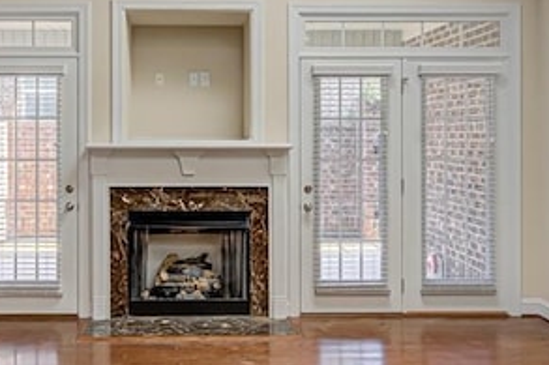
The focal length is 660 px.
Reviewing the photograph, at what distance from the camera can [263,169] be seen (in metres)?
5.19

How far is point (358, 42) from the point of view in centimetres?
530

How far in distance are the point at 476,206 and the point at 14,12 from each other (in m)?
3.94

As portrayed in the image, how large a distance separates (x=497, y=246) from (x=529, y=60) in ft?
4.86

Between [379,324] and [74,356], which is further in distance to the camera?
[379,324]

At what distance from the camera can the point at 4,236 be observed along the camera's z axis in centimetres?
501

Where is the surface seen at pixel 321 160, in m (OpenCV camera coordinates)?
(0.35, -0.19, 5.31)

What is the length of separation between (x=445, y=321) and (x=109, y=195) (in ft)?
9.04

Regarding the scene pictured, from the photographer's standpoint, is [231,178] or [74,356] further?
[231,178]

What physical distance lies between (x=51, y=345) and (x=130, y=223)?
1.09 m

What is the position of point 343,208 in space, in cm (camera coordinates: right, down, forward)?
(52, 19, 538)

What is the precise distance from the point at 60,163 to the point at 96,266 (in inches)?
33.2

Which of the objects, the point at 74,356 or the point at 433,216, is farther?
the point at 433,216

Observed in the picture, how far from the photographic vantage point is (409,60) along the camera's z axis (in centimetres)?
535

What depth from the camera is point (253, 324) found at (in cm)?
507

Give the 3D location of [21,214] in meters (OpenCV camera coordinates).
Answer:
(-1.97, 0.25, 5.01)

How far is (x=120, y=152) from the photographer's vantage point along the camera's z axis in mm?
4998

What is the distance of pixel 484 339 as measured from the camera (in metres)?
5.02

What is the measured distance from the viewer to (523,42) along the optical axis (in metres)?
5.47

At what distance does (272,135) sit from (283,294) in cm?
123

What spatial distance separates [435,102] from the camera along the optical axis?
544 centimetres
